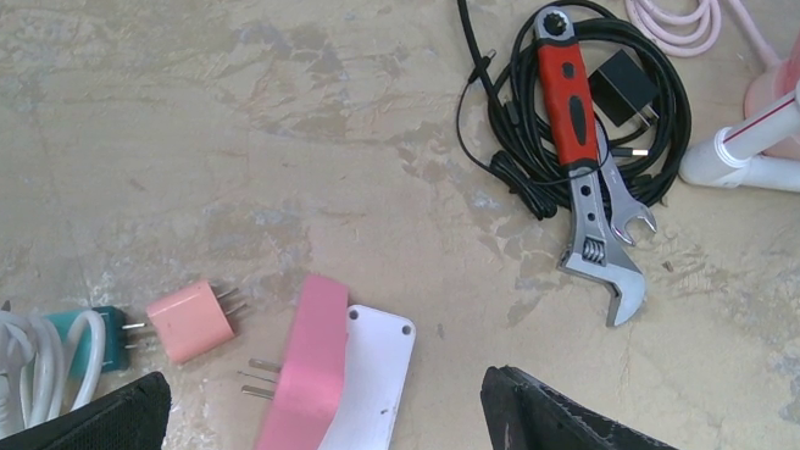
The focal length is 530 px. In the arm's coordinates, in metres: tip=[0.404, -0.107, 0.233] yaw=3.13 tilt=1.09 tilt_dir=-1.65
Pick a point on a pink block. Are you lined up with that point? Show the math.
Pink block: at (310, 385)
Spot straight below the gripper: (313, 392)
Offset right in the picture ≈ -0.001 m
Offset up in the picture ≈ 0.003 m
Picture right, in the arm's axes = (cos(yaw), sin(yaw)) = (cos(3.13), sin(3.13)) = (-1.000, 0.012)
Picture up, in the arm's axes = (-sin(yaw), cos(yaw)) = (-0.012, -1.000)
Move = offset right × picture right + offset up × picture up = -0.001 × (-1.000, 0.012) + 0.003 × (-0.012, -1.000) = (0.001, -0.003) m
Target = tip + move = (0.404, -0.107) + (0.001, -0.003) = (0.405, -0.110) m
Distance to move = √(0.001² + (-0.003)²) = 0.003 m
Lined up (within 0.02 m)? 0.003 < 0.02, so yes
